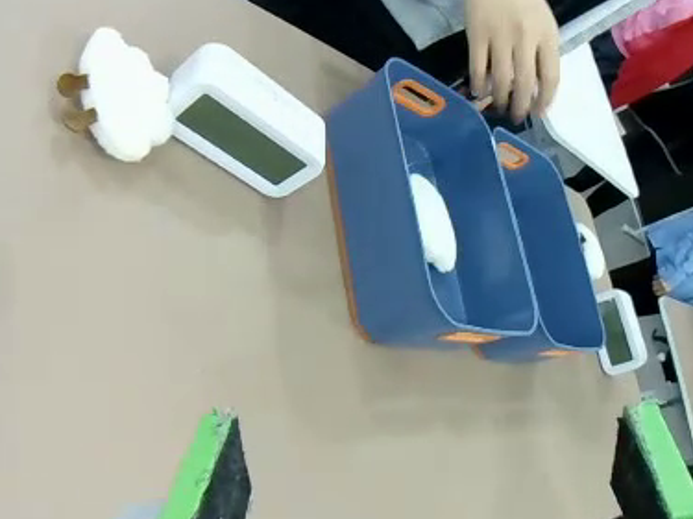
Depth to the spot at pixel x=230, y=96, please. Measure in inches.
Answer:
Depth: 19.1 in.
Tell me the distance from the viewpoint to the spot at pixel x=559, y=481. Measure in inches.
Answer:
I'd estimate 31.5 in.
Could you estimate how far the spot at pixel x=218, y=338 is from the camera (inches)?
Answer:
About 19.3 in from the camera.
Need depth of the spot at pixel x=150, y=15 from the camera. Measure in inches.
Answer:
Roughly 21.3 in.
